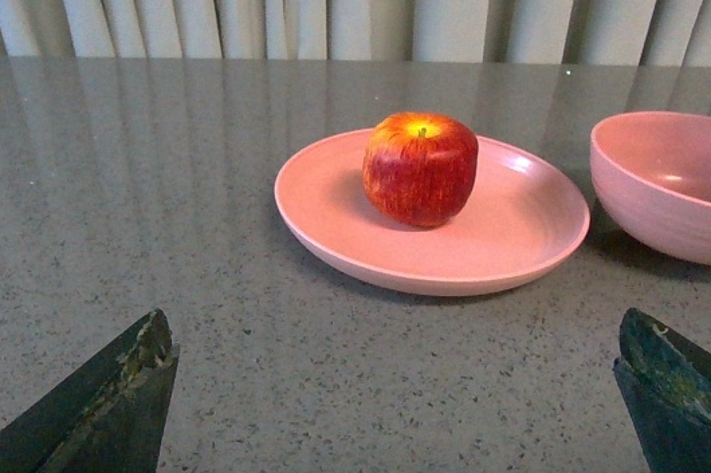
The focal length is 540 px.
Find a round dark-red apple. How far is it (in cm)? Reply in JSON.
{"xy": [420, 169], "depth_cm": 30.6}
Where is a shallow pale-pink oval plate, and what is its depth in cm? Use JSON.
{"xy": [499, 243], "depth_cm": 33.2}
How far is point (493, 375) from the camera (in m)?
0.244
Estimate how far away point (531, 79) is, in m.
0.669
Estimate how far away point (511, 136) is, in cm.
50.7
